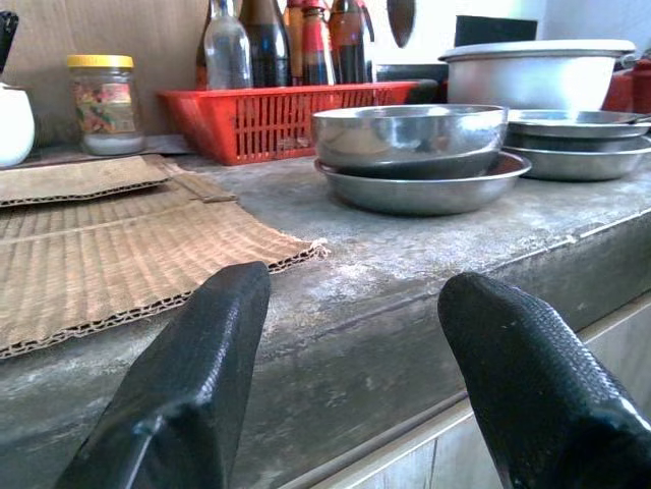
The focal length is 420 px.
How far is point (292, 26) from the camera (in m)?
0.54
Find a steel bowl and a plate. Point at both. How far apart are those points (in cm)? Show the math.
Steel bowl: pixel (407, 139), depth ≈ 26.3 cm
Plate: pixel (421, 187), depth ≈ 26.1 cm
Difference in the image plane ≈ 3.2 cm
Depth difference = 26.3 - 26.1 = 0.2 cm
Straight-line distance = √(difference in the image plane² + depth difference²) = √(3.2² + 0.2²) = 3.2 cm
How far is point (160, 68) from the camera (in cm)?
61.5
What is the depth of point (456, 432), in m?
0.24
